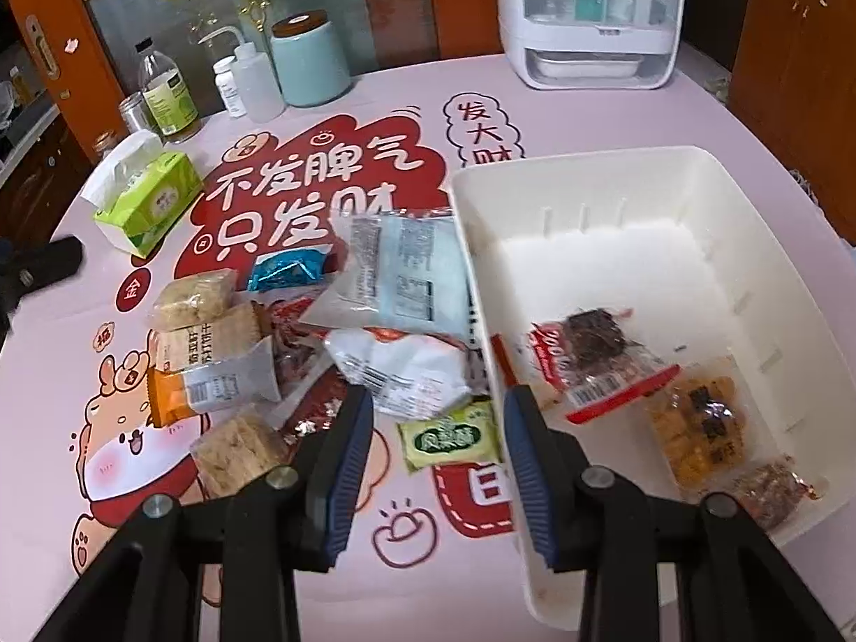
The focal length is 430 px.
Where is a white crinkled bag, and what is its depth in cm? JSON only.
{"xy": [399, 370], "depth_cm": 24.9}
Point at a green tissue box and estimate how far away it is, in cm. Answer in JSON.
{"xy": [151, 202], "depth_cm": 42.4}
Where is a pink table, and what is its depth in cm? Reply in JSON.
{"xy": [577, 98], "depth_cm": 54.3}
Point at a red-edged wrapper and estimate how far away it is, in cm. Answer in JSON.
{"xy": [598, 356], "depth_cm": 27.7}
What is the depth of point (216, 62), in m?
0.613
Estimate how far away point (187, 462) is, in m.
0.285
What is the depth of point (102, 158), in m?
0.590
